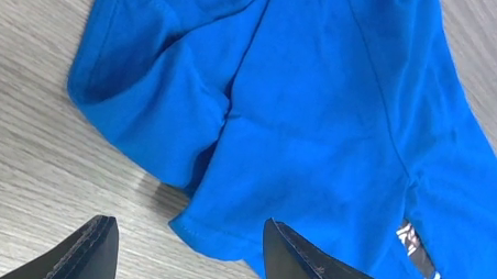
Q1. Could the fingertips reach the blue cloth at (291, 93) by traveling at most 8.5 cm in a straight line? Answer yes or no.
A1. no

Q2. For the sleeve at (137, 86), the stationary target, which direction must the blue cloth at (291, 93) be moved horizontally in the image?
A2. left

